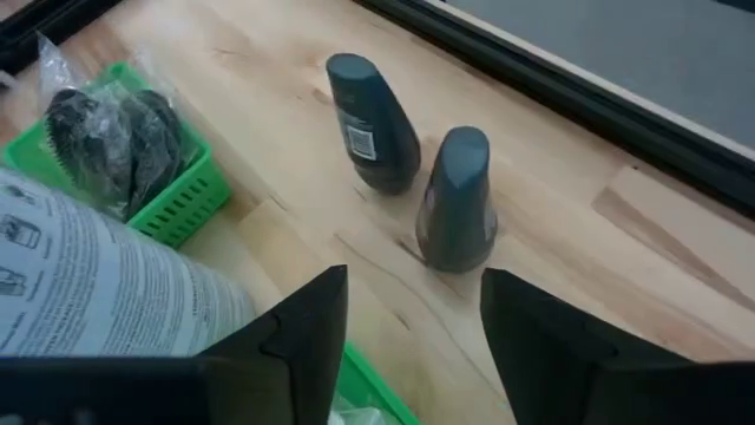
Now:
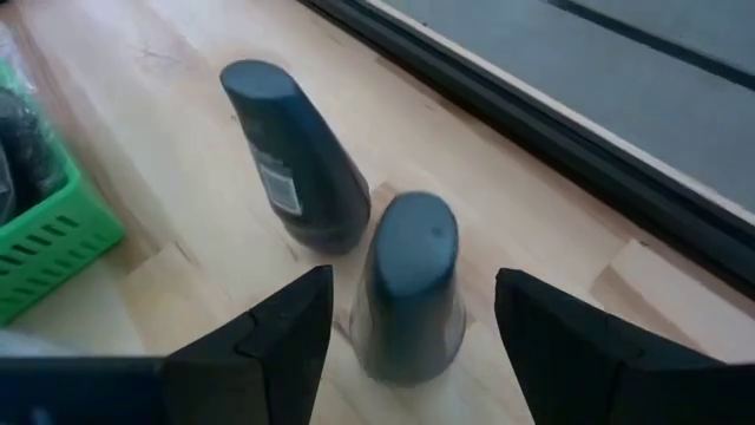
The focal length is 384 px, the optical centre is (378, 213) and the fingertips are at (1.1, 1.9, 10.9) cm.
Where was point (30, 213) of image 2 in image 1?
[183, 176]
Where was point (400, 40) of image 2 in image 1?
[431, 21]
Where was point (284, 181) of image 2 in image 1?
[366, 134]
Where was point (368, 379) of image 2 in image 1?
[428, 273]
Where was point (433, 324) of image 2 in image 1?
[476, 209]
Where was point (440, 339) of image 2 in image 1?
[481, 224]
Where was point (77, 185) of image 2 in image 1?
[209, 155]
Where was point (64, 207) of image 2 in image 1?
[200, 172]
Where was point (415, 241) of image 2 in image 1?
[465, 153]
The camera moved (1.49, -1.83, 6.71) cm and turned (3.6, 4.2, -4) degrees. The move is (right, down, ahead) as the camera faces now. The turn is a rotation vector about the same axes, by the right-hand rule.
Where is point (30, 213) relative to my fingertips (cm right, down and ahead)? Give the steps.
Same point in image 1: (183, 176)
Lens distortion: small
Without the rotation = (183, 176) rotated by (-3.6, -4.2, 4) degrees = (150, 184)
Shift in x = 150 - 30 = 120 px
Pixels from centre = 150 - 378 = -228 px
Depth = (focal length × move right - pixels from centre × move ahead) / shift = (384 × 1.49 - (-228) × 6.71) / 120 = (572.16 - (-1529.88)) / 120 = 2102.04 / 120 = 17.5 cm
Right of the camera ≈ -16.1 cm
Down from the camera ≈ 0.0 cm
Offset = (right, down, depth) - fingertips = (-16.1, 0.0, 17.5) - (1.1, 1.9, 10.9) = (-17.2, -1.9, 6.6) cm
Between the fingers? no
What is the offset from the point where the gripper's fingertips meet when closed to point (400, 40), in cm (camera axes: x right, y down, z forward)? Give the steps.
Same point in image 1: (431, 21)
Lens distortion: small, but there's too little parallax to triangulate reliably
Depth by eye ≈ 26.3 cm
Right of the camera = (x - centre x) × depth / focal length = (400 - 378) × 26.3 / 384 = 1.5 cm
Down from the camera = (y - centre y) × depth / focal length = (40 - 213) × 26.3 / 384 = -11.8 cm
Offset = (right, down, depth) - fingertips = (1.5, -11.8, 26.3) - (1.1, 1.9, 10.9) = (0.4, -13.7, 15.4) cm
Between the fingers? no
